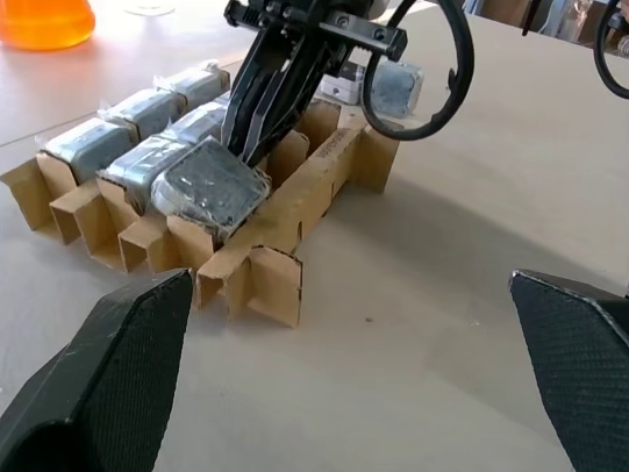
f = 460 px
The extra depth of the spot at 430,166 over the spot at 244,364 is 15 cm.
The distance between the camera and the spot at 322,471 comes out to 17 cm.
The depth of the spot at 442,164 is 35 cm.
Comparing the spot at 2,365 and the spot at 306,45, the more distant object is the spot at 306,45.
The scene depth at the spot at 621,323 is 7 cm.
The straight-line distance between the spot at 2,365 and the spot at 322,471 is 14 cm.
